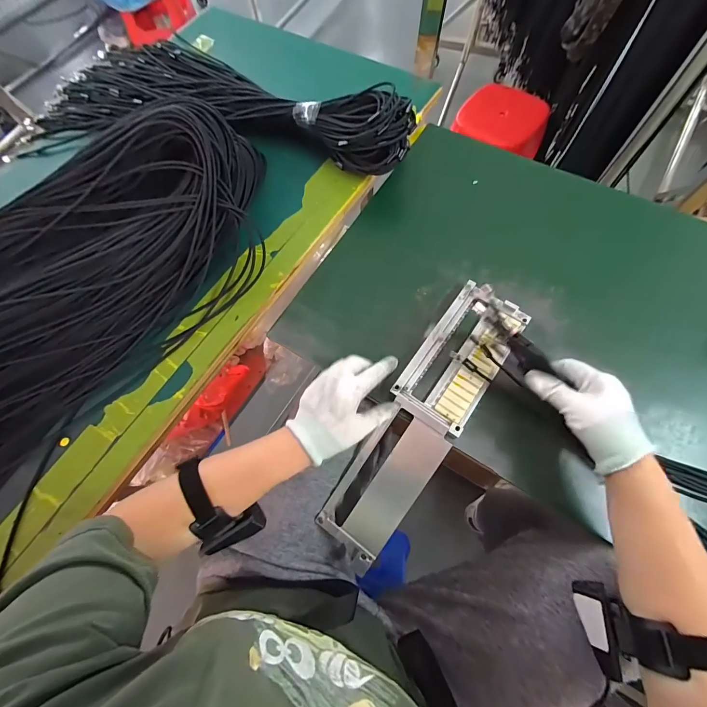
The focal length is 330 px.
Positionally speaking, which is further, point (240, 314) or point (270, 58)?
point (270, 58)

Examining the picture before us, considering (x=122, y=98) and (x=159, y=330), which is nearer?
(x=159, y=330)

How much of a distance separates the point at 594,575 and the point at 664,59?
890 mm

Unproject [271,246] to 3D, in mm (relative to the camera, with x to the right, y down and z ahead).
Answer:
(-127, -166, 511)

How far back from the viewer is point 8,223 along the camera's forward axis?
47.1 centimetres

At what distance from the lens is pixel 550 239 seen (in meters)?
0.562

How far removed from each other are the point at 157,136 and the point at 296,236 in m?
0.221

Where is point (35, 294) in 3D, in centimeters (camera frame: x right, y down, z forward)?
(-40.7, -7.5, 42.2)

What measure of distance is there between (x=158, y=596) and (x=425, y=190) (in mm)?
750

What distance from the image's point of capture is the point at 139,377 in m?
0.443

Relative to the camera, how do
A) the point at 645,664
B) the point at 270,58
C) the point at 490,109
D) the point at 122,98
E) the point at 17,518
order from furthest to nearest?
the point at 490,109
the point at 270,58
the point at 122,98
the point at 17,518
the point at 645,664

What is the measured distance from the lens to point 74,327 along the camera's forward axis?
0.435 meters

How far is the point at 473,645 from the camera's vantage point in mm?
381

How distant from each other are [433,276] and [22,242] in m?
0.665

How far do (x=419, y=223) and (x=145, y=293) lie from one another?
49.1 cm

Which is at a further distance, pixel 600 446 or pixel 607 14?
pixel 607 14

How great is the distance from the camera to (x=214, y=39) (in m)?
0.708

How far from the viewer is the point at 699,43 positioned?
0.562 metres

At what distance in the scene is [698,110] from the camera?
45.04 inches

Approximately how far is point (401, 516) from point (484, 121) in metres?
1.226

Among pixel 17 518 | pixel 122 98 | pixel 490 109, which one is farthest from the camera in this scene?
pixel 490 109

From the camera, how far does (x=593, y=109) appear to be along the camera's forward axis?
0.818 meters

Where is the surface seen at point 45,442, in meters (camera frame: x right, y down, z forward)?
(-0.387, 0.112, 0.414)
